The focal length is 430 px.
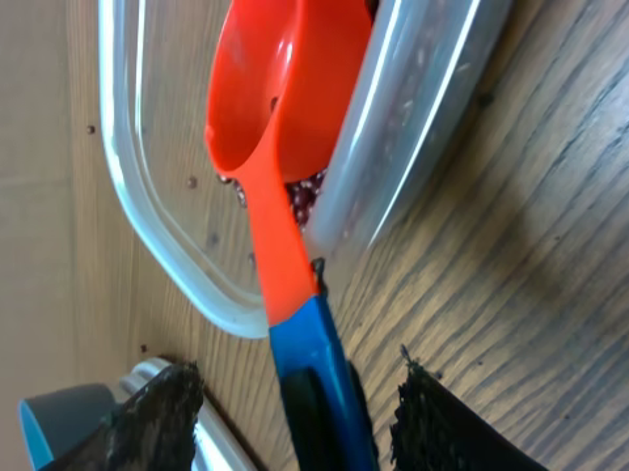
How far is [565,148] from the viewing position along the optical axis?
0.397ft

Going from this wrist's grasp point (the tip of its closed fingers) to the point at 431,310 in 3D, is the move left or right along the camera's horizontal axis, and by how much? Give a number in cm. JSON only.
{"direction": "right", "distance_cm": 4.7}

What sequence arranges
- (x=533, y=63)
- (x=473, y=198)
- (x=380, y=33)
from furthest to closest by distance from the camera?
1. (x=473, y=198)
2. (x=533, y=63)
3. (x=380, y=33)

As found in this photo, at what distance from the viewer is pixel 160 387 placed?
7.9cm

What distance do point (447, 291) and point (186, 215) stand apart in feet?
0.586

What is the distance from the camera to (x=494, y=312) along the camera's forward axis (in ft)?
0.476

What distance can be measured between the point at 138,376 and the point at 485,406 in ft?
0.876

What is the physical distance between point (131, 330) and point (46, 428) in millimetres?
130

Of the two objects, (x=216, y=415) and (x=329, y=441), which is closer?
(x=329, y=441)

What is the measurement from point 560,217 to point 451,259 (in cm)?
3.8

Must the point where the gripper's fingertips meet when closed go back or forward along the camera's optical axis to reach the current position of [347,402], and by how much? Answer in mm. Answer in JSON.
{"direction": "back", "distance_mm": 24}

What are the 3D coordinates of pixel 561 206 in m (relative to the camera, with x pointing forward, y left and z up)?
(0.124, -0.072, 0.009)

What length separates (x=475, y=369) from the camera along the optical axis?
0.155 meters

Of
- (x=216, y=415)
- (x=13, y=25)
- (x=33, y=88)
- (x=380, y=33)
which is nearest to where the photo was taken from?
(x=380, y=33)

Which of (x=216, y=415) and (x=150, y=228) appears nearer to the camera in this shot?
(x=150, y=228)

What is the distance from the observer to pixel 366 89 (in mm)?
72

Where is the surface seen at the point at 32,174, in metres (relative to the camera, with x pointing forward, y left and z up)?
(0.427, 0.291, 0.063)

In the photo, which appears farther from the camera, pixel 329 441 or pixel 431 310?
pixel 431 310

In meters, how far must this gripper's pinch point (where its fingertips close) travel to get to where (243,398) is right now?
0.195

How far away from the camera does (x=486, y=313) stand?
147 millimetres

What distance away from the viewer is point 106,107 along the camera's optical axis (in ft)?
0.490

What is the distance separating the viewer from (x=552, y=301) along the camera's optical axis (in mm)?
132

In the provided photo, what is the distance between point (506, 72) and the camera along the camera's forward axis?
5.00 inches

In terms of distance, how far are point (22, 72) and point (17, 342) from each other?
0.351 metres

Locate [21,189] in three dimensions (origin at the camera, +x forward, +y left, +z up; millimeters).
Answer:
(429, 303, 48)

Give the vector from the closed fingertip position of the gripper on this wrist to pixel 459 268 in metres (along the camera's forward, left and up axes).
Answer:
(0.056, -0.053, 0.023)

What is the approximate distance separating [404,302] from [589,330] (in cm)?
6.3
